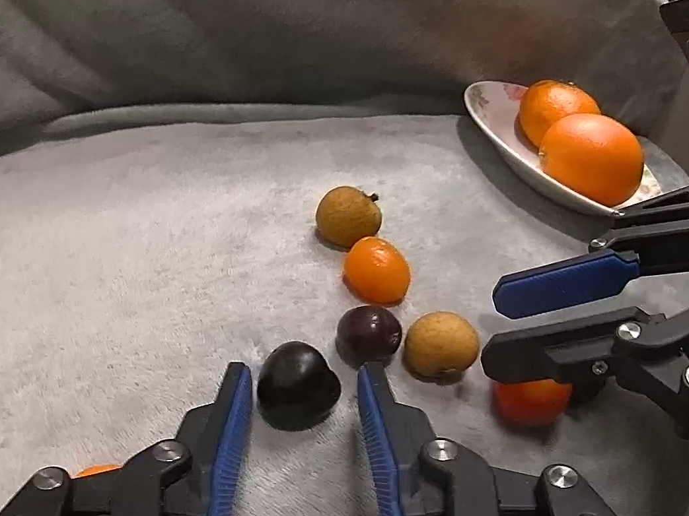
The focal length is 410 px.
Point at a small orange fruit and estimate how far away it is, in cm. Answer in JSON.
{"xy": [377, 273], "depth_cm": 15.8}
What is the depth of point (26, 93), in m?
0.200
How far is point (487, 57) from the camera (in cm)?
26.5
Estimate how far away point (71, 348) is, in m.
0.134
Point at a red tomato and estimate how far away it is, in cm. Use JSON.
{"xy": [531, 404], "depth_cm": 12.0}
